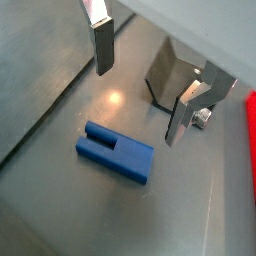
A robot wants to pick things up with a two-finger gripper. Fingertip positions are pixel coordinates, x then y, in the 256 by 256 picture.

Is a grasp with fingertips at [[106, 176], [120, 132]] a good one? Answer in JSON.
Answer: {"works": true}

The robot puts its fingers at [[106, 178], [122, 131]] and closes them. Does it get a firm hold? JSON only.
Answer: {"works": true}

